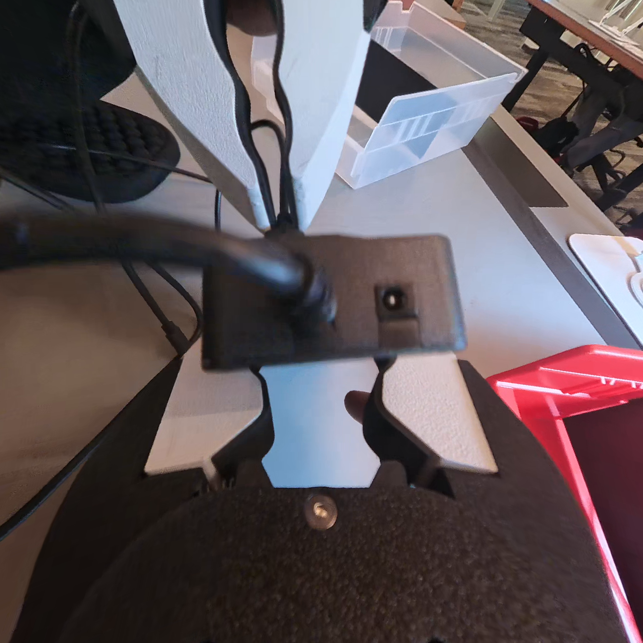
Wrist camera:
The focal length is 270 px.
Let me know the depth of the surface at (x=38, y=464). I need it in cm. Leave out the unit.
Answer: 15.4
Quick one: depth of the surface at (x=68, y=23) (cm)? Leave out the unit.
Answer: 15.9
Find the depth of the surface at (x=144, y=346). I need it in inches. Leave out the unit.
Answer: 7.7
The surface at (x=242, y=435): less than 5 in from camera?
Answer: Yes
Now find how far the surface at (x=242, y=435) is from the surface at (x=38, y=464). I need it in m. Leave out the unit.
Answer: 0.175
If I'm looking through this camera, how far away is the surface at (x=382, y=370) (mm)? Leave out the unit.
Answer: 88
